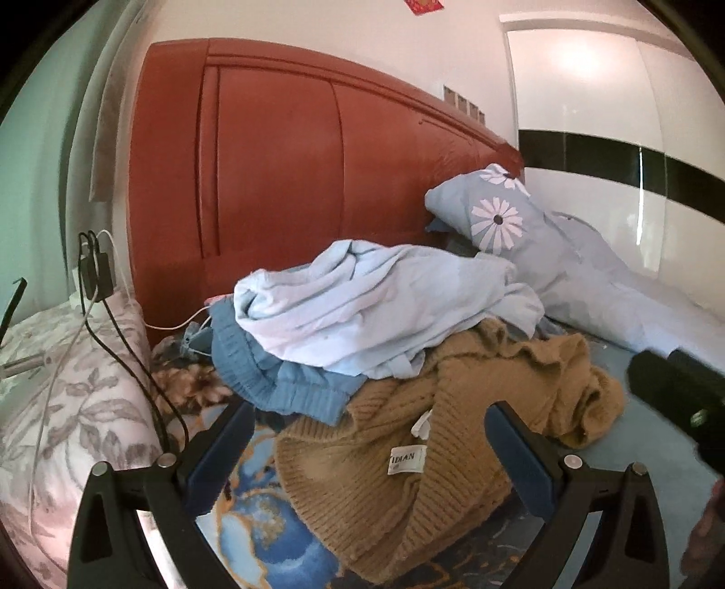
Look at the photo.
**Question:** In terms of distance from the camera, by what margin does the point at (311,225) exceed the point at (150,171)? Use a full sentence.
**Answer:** Relative to the camera, the point at (311,225) is deeper than the point at (150,171) by 0.222 meters.

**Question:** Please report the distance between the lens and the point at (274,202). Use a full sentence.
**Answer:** The z-distance from the camera to the point at (274,202) is 0.460 meters.

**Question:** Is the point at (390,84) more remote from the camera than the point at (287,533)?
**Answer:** Yep

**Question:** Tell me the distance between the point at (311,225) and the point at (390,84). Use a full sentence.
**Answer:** As the crow flies, the point at (311,225) to the point at (390,84) is 0.493 meters.

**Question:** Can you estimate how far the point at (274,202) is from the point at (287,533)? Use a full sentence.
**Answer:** The 3D distance between the point at (287,533) and the point at (274,202) comes to 0.493 meters.

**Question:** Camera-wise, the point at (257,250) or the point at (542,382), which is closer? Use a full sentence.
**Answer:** Depth-wise, of the point at (257,250) and the point at (542,382), the nearer is the point at (542,382).

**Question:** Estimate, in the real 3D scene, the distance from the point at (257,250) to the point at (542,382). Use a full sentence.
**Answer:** Measured in 3D, the distance from the point at (257,250) to the point at (542,382) is 0.478 meters.

